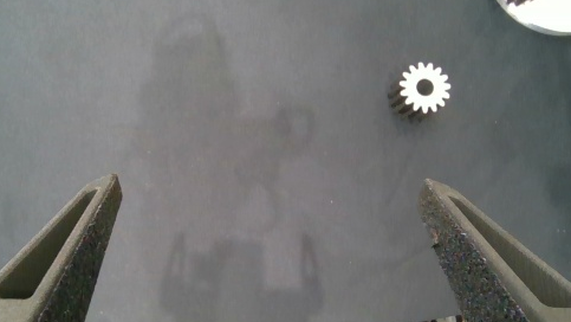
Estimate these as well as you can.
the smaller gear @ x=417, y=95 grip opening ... 1.5 inches
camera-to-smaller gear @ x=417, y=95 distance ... 12.5 inches
